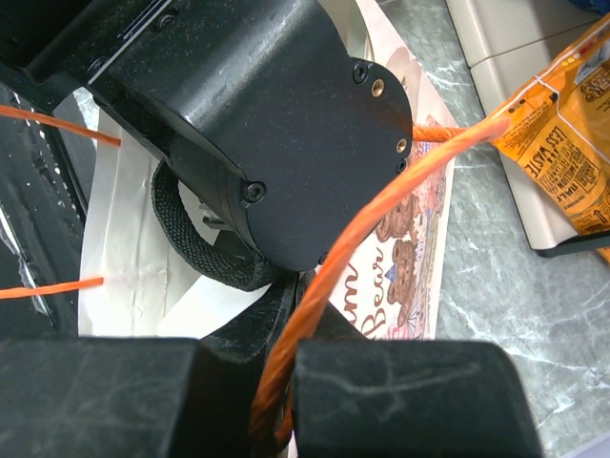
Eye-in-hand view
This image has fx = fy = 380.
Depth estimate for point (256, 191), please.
approximately 0.088 metres
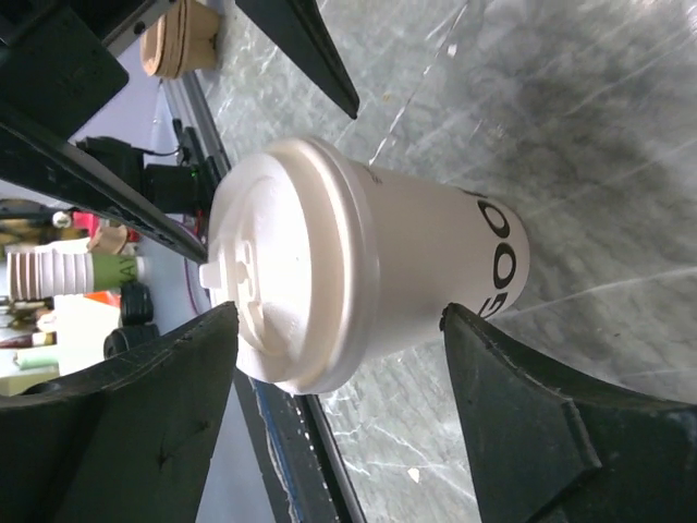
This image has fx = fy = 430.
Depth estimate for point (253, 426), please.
approximately 0.449 metres
